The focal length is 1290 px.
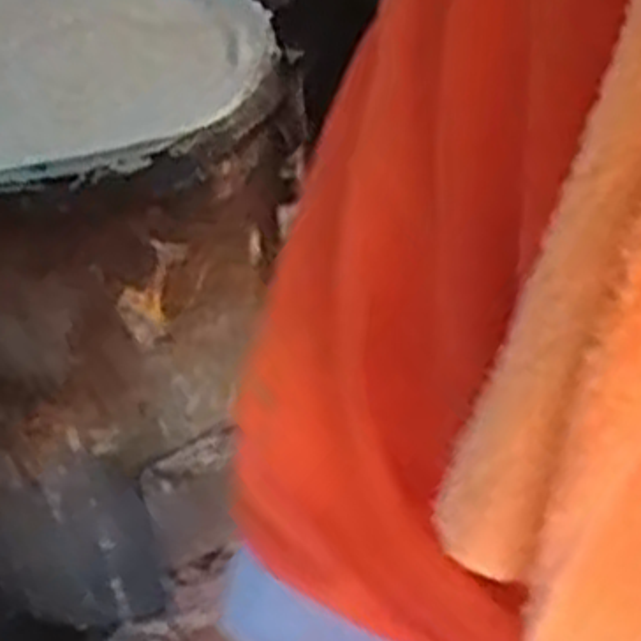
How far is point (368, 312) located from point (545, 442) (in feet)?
0.272

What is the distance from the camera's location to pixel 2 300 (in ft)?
3.045

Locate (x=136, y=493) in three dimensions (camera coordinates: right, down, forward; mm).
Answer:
(-155, 146, 1083)

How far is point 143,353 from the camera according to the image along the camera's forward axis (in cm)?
99.8

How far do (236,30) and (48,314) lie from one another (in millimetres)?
260

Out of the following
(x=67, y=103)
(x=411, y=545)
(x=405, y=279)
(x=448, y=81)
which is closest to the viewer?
(x=448, y=81)

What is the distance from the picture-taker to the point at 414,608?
0.396m

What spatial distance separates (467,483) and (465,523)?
1.0cm

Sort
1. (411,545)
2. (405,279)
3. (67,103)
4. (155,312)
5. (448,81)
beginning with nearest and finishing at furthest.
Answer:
1. (448,81)
2. (405,279)
3. (411,545)
4. (67,103)
5. (155,312)

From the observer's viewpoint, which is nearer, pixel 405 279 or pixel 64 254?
pixel 405 279

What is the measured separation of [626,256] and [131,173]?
68.8cm

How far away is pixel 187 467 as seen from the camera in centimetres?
108.7

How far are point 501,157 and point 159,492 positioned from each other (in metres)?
0.841

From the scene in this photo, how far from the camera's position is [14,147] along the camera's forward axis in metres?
0.861

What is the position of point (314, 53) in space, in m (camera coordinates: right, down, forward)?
(-0.006, -0.241, 1.170)

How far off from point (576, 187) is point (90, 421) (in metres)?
0.814

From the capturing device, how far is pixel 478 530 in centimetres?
29.1

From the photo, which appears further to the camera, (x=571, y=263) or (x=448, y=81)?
(x=448, y=81)

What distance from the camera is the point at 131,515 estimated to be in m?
1.094

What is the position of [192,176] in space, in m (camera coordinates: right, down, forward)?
(-0.091, -0.102, 0.912)

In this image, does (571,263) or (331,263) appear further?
(331,263)

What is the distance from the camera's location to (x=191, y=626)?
117.6cm

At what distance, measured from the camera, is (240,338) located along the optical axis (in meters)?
1.047
